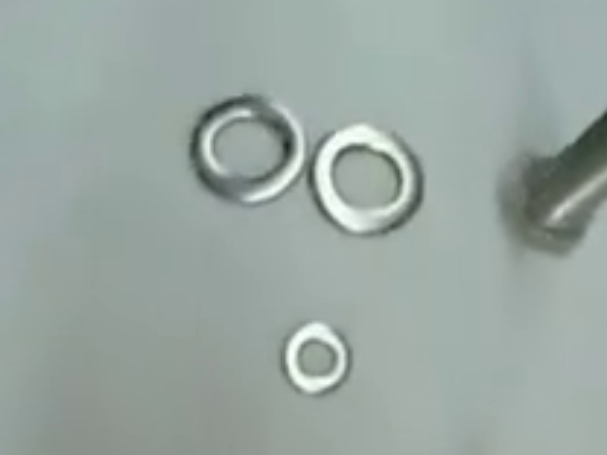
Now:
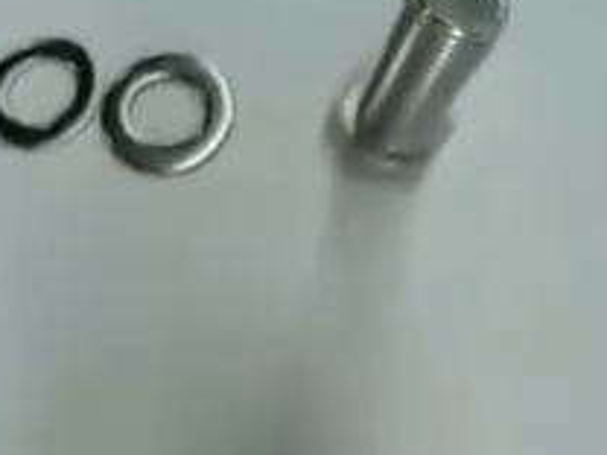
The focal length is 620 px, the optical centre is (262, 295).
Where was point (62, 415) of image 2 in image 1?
[280, 448]
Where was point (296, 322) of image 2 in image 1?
[479, 365]
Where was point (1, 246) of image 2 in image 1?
[216, 291]
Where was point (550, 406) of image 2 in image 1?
out of view
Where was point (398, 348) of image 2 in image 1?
[555, 387]
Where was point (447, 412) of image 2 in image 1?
[590, 439]
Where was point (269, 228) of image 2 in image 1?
[456, 286]
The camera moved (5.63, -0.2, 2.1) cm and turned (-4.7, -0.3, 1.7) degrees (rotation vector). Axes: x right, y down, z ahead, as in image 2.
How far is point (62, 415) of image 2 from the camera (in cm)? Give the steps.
Match in image 1: (280, 448)
Lens distortion: too large to triangulate
Depth by eye ≈ 14.6 cm
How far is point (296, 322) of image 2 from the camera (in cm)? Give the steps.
Match in image 1: (479, 365)
Lens distortion: too large to triangulate
Depth by eye ≈ 15.2 cm
